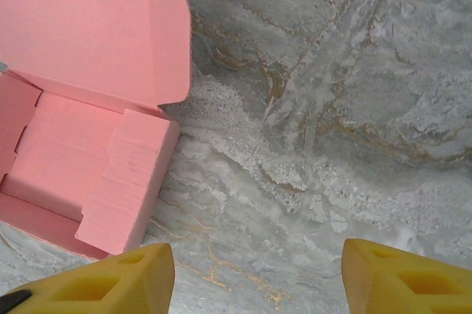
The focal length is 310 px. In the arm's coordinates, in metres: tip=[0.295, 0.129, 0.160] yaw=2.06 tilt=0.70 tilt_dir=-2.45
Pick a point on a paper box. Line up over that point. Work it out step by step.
Paper box: at (96, 20)
Spot straight below the gripper: (290, 232)
Offset right in the picture: about -0.115 m
Offset up in the picture: about 0.140 m
Picture right, in the arm's axes = (cos(yaw), sin(yaw)) = (cos(2.06), sin(2.06)) = (-0.470, 0.883)
Picture up, in the arm's axes = (-sin(yaw), cos(yaw)) = (-0.883, -0.470)
Move = offset right * picture right + offset up * picture up = -0.115 * (-0.470, 0.883) + 0.140 * (-0.883, -0.470) = (-0.070, -0.167) m
Target = tip + move = (0.295, 0.129) + (-0.070, -0.167) = (0.225, -0.038) m
Length of the move = sqrt((-0.070)^2 + (-0.167)^2) = 0.181 m
Lined up before the move (within 0.02 m)? 0.181 >= 0.02, so no
